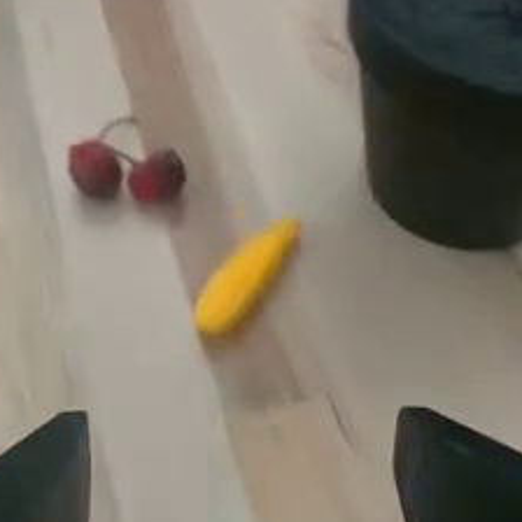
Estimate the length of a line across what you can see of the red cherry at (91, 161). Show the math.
True size ~ 2.5 cm
Opposite edges: (85, 140), (104, 198)
Size in pixels = sqrt((104 - 85)**2 + (198 - 140)**2) = 61 px
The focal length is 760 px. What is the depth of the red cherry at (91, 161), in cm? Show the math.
Depth = focal length * true size / size in pixels = 760 * 2.5 / 61 = 31.1 cm
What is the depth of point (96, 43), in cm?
38.0
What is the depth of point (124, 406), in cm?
27.9
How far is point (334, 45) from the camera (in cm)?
36.7
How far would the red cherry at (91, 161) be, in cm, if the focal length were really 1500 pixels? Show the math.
Depth = focal length * true size / size in pixels = 1500 * 2.5 / 61 = 61.5 cm
